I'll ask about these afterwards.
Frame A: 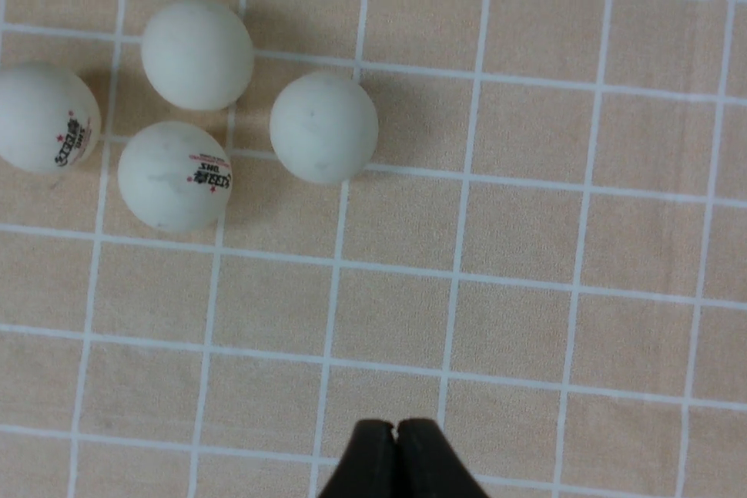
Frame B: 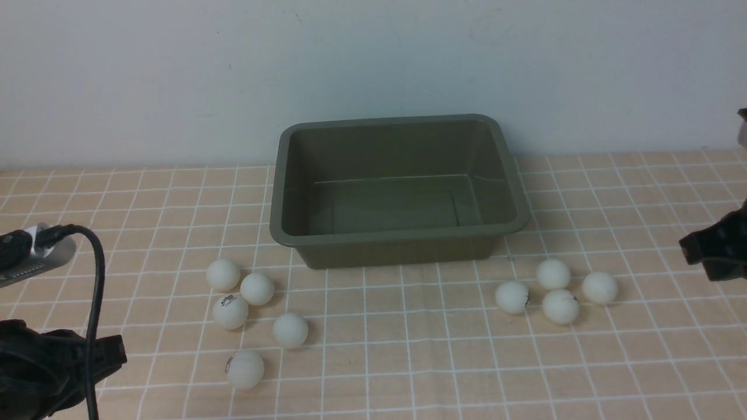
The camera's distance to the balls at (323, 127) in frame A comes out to 0.240 m.
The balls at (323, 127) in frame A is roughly 0.039 m across.
